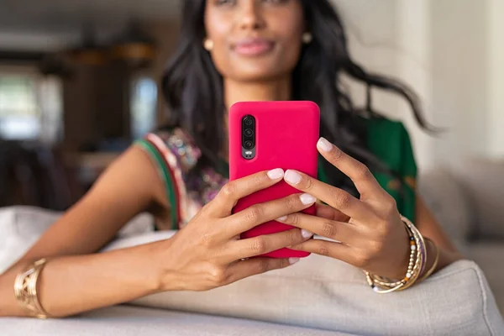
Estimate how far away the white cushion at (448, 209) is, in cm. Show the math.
Opposite edges: (421, 171), (466, 240)
Real span ≈ 32.7 cm
Span in the image = √((466 − 421)² + (240 − 171)²) = 82 px
Focal length ≈ 590 px
Distance from the camera = focal length × real span / span in the image = 590 × 32.7 / 82 = 235.3 cm
